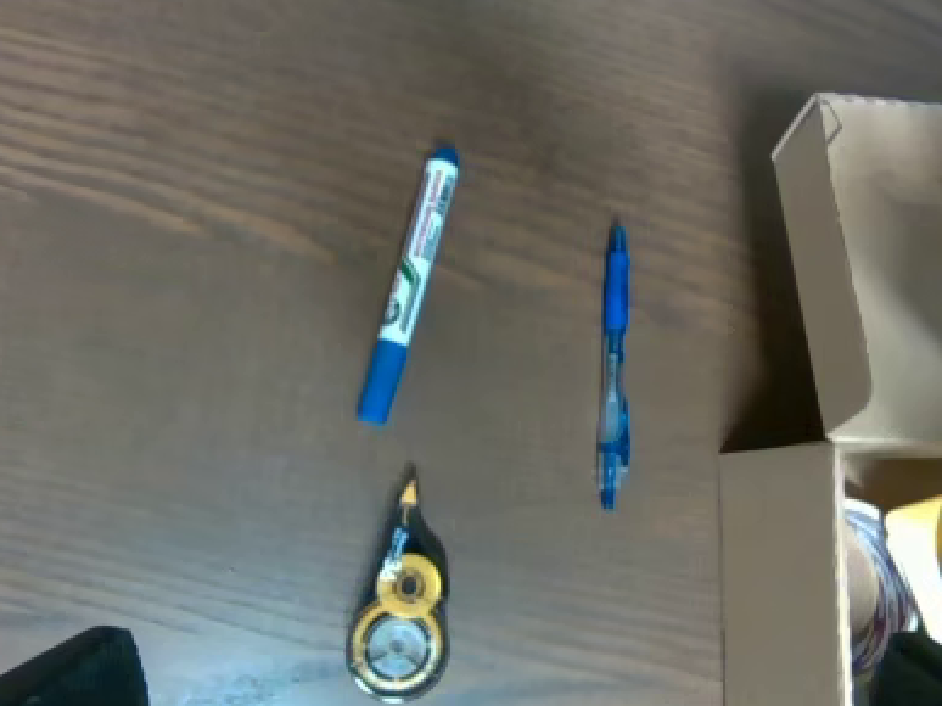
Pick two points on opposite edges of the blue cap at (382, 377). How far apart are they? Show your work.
Actual size ≈ 3.9 cm
Endpoints: (368, 423), (393, 344)
Size in the image = √((393 - 368)² + (423 - 344)²) = 83 px
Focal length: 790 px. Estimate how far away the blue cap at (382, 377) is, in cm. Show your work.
Depth = focal length × actual size / size in the image = 790 × 3.9 / 83 = 37.1 cm
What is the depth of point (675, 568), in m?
0.395
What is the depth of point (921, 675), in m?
0.085
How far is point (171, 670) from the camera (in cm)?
34.8
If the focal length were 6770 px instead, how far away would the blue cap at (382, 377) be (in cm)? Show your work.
Depth = focal length × actual size / size in the image = 6770 × 3.9 / 83 = 318.1 cm
